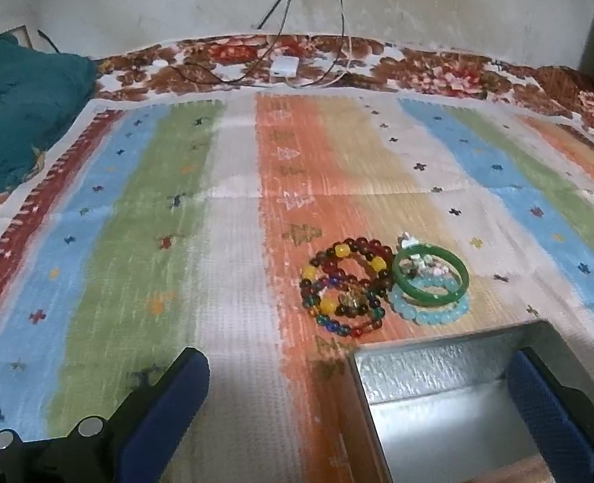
the striped cloth @ (209, 273) camera distance = 330 millimeters
sensor-to-open metal tin @ (447, 423) distance = 211 millimeters
pixel (441, 150) distance to camera = 563 millimeters
3D dist the striped cloth @ (209, 273) to the open metal tin @ (447, 423) = 236 millimeters
farther one between pixel (241, 67) and pixel (243, 213) = pixel (241, 67)
